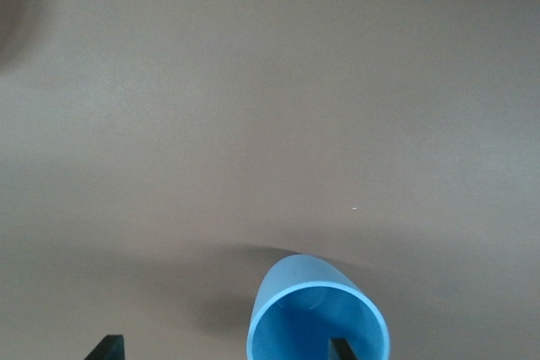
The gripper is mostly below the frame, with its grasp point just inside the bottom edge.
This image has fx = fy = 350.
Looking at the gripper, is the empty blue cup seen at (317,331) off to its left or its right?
right
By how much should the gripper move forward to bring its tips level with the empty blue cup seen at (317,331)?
10.5 centimetres
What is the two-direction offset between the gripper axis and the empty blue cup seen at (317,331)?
right by 6.3 centimetres / down by 4.1 centimetres
